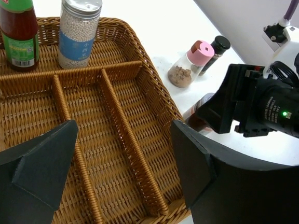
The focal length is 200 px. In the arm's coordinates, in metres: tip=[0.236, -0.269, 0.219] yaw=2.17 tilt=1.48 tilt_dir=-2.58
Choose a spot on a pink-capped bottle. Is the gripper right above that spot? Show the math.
Pink-capped bottle: pixel (190, 67)
Where the gripper would land: (88, 174)
Gap right in the picture ≈ 0.192 m
Gap up in the picture ≈ 0.239 m
Picture right, in the arm's axes = (cos(yaw), sin(yaw)) = (cos(2.17), sin(2.17)) = (-0.564, 0.826)
Picture up, in the arm's axes = (-sin(yaw), cos(yaw)) = (-0.826, -0.564)
Move = gap right × picture right + gap up × picture up = 0.192 × (-0.564, 0.826) + 0.239 × (-0.826, -0.564) = (-0.306, 0.024) m
New position = tip + move = (0.236, -0.269) + (-0.306, 0.024) = (-0.070, -0.245) m
Distance to move = √((-0.306)² + 0.024²) = 0.307 m
Lined up (within 0.02 m)? 0.307 ≥ 0.02, so no
